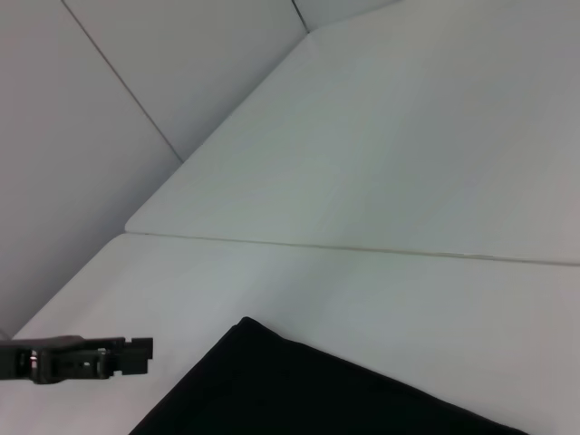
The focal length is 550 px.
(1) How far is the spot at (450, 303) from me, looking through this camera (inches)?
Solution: 16.0 in
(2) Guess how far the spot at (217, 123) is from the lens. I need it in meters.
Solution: 1.017 m
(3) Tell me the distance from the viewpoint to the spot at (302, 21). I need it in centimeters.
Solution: 110.2 cm
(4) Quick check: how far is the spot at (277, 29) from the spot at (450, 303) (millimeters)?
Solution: 806 mm
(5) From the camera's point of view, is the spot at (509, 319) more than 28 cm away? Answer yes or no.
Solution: Yes
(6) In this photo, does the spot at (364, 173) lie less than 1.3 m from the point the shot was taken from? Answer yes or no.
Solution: Yes
